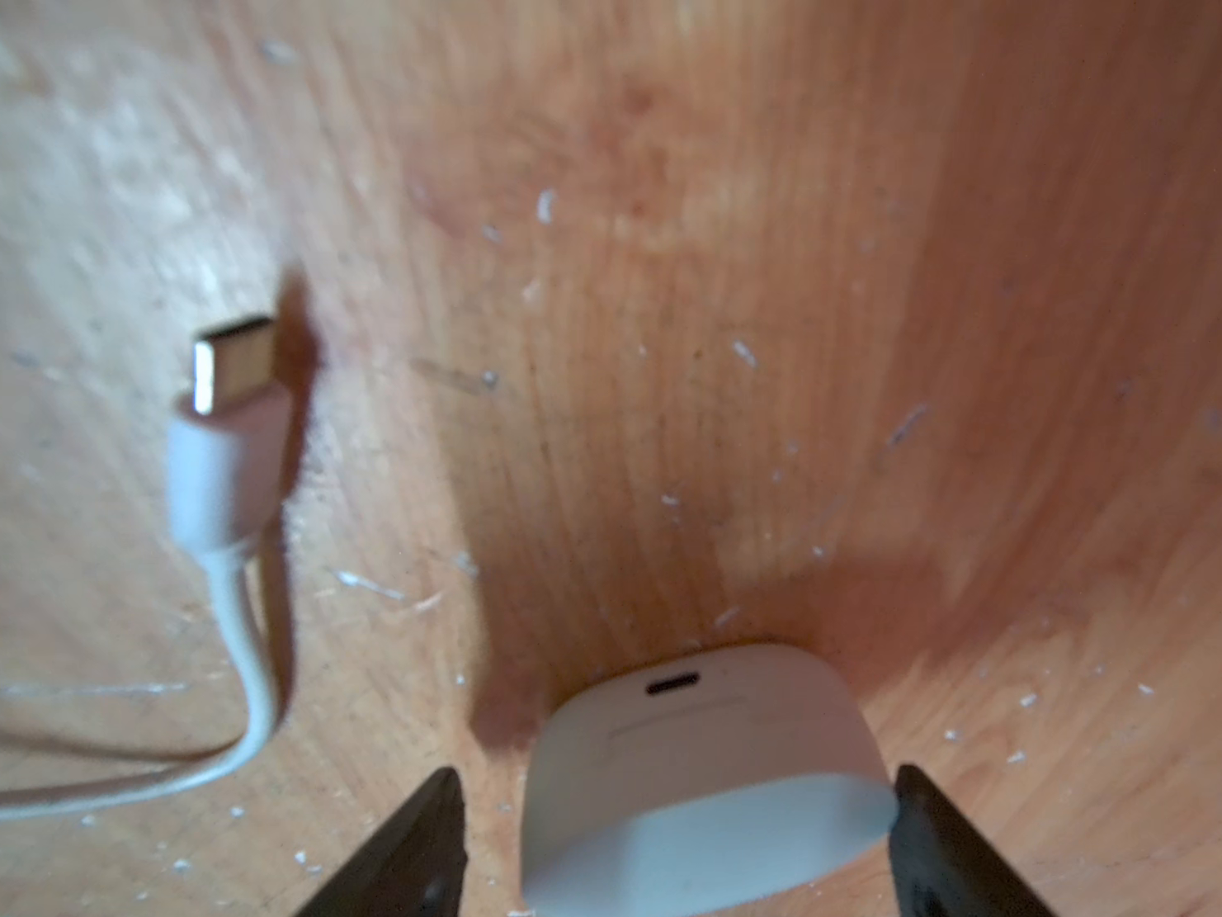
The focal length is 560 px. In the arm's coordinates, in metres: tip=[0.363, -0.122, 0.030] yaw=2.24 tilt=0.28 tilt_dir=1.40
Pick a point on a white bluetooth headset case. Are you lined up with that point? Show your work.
White bluetooth headset case: pixel (692, 772)
Where the gripper would land: (672, 793)
Offset right in the picture ≈ 0.002 m
Offset up in the picture ≈ 0.022 m
Picture right, in the arm's axes = (cos(yaw), sin(yaw)) = (cos(2.24), sin(2.24)) = (-0.620, 0.784)
Picture up, in the arm's axes = (-sin(yaw), cos(yaw)) = (-0.784, -0.620)
Move = offset right × picture right + offset up × picture up = 0.002 × (-0.620, 0.784) + 0.022 × (-0.784, -0.620) = (-0.018, -0.012) m
Goal = tip + move = (0.363, -0.122) + (-0.018, -0.012) = (0.345, -0.134) m
Distance to move = √((-0.018)² + (-0.012)²) = 0.022 m
Lined up (within 0.02 m)? 0.022 ≥ 0.02, so no
